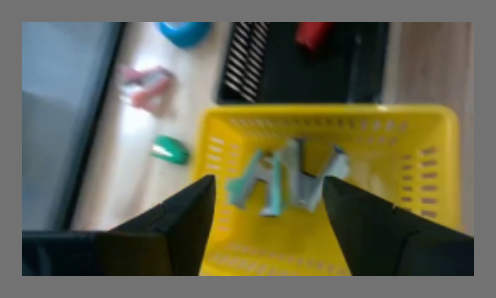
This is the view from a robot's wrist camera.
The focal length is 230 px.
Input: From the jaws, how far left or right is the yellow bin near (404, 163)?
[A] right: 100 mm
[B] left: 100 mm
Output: A
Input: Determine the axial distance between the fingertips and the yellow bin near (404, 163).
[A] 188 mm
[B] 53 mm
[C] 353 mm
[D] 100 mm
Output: B
